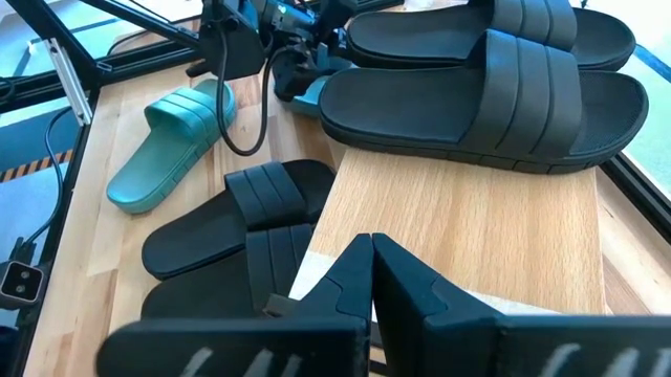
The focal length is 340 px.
Operator: open gripper how much for the black slide at (511, 113)?
Robot: About 9.8 cm.
Operator: How far is the green slide at (180, 115) from where the picture was taken?
Robot: Estimated at 50.8 cm.
Operator: What is the length of the black slide at (511, 113) at its widest or tallest, whichever is longer?
Robot: 24.1 cm.
Operator: what is distance of the black slide at (511, 113) to the camera
Robot: 22.8 cm or so.
